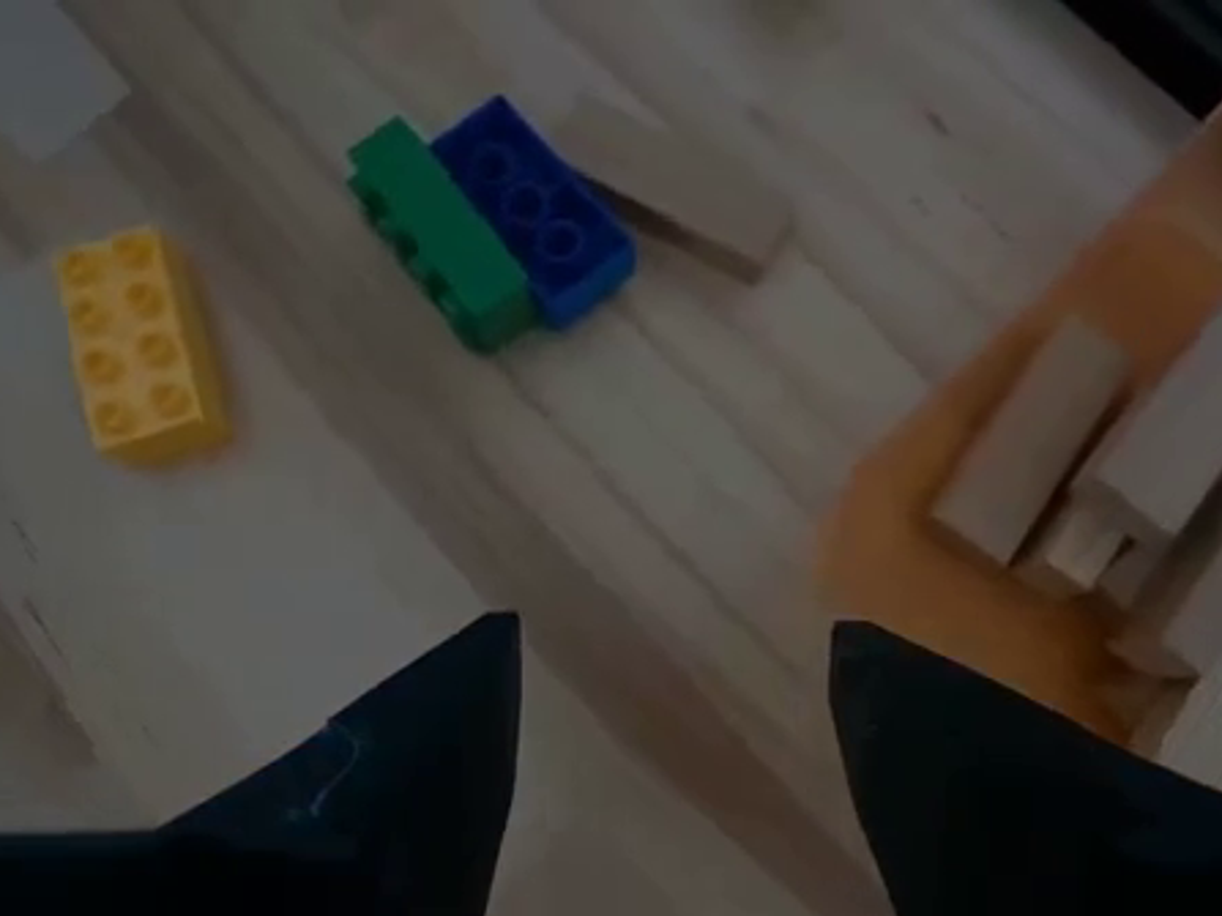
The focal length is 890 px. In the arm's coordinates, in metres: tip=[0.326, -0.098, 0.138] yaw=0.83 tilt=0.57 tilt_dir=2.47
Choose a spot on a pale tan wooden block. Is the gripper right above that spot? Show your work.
Pale tan wooden block: at (1155, 466)
Spot straight below the gripper: (659, 668)
Offset right in the picture ~ 0.125 m
Offset up in the picture ~ 0.050 m
Picture right, in the arm's axes = (cos(yaw), sin(yaw)) = (cos(0.83), sin(0.83)) = (0.675, 0.738)
Picture up, in the arm's axes = (-sin(yaw), cos(yaw)) = (-0.738, 0.675)
Move = offset right * picture right + offset up * picture up = 0.125 * (0.675, 0.738) + 0.050 * (-0.738, 0.675) = (0.047, 0.126) m
Target = tip + move = (0.326, -0.098) + (0.047, 0.126) = (0.373, 0.028) m
Distance to move = sqrt(0.047**2 + 0.126**2) = 0.134 m
Lined up (within 0.02 m)? 0.134 >= 0.02, so no
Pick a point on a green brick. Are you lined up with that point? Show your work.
Green brick: at (419, 214)
Spot straight below the gripper: (659, 668)
Offset right in the picture ~ -0.067 m
Offset up in the picture ~ 0.124 m
Picture right, in the arm's axes = (cos(yaw), sin(yaw)) = (cos(0.83), sin(0.83)) = (0.675, 0.738)
Picture up, in the arm's axes = (-sin(yaw), cos(yaw)) = (-0.738, 0.675)
Move = offset right * picture right + offset up * picture up = -0.067 * (0.675, 0.738) + 0.124 * (-0.738, 0.675) = (-0.137, 0.034) m
Target = tip + move = (0.326, -0.098) + (-0.137, 0.034) = (0.189, -0.064) m
Distance to move = sqrt((-0.137)**2 + 0.034**2) = 0.141 m
Lined up (within 0.02 m)? 0.141 >= 0.02, so no
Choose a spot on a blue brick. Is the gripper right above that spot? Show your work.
Blue brick: at (559, 231)
Spot straight below the gripper: (659, 668)
Offset right in the picture ~ -0.029 m
Offset up in the picture ~ 0.124 m
Picture right, in the arm's axes = (cos(yaw), sin(yaw)) = (cos(0.83), sin(0.83)) = (0.675, 0.738)
Picture up, in the arm's axes = (-sin(yaw), cos(yaw)) = (-0.738, 0.675)
Move = offset right * picture right + offset up * picture up = -0.029 * (0.675, 0.738) + 0.124 * (-0.738, 0.675) = (-0.111, 0.062) m
Target = tip + move = (0.326, -0.098) + (-0.111, 0.062) = (0.215, -0.036) m
Distance to move = sqrt((-0.111)**2 + 0.062**2) = 0.127 m
Lined up (within 0.02 m)? 0.127 >= 0.02, so no
